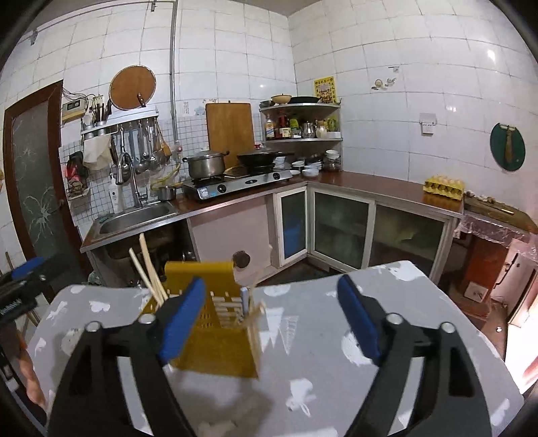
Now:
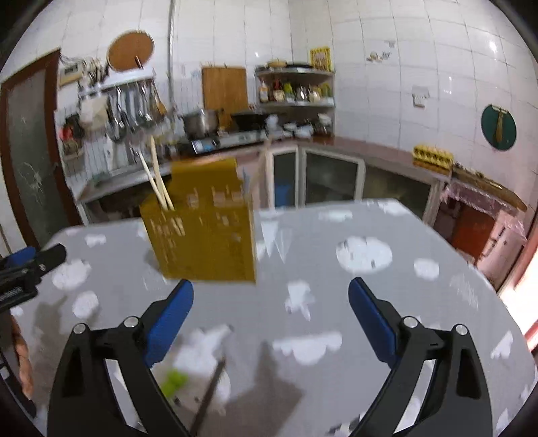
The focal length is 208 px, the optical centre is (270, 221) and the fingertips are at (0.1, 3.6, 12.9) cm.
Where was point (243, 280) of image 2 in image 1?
[245, 377]
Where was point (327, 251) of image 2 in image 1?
[332, 341]
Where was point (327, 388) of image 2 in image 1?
out of view
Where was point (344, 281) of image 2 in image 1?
[346, 377]
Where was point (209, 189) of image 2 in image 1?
[208, 293]
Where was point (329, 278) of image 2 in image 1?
[332, 373]
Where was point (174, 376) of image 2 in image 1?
out of view
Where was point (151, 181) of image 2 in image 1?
[143, 275]
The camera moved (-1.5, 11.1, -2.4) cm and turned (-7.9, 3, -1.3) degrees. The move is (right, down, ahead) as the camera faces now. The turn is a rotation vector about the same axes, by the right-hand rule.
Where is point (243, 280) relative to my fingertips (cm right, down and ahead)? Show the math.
In image 1: (245, 377)
Lens distortion: too large to triangulate
Depth ≈ 30.0 cm
Right of the camera ≈ -4.0 cm
Down from the camera ≈ 8.9 cm
From the fingertips = (right, down, depth) − fingertips = (-4.0, 8.9, 30.0) − (0.1, 3.6, 12.9) = (-4.1, 5.3, 17.1) cm
Between the fingers? no
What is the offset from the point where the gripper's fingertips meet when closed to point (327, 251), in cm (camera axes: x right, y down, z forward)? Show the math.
In image 1: (332, 341)
Lens distortion: too large to triangulate
Depth ≈ 35.8 cm
Right of the camera ≈ 10.2 cm
Down from the camera ≈ 5.5 cm
From the fingertips = (right, down, depth) − fingertips = (10.2, 5.5, 35.8) − (0.1, 3.6, 12.9) = (10.1, 1.9, 22.9) cm
Between the fingers? no
